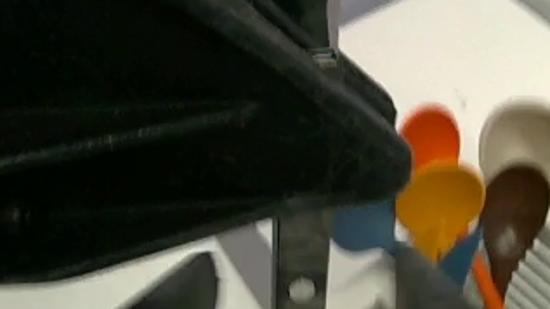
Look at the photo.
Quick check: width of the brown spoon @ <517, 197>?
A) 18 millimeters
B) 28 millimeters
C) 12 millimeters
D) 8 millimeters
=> B
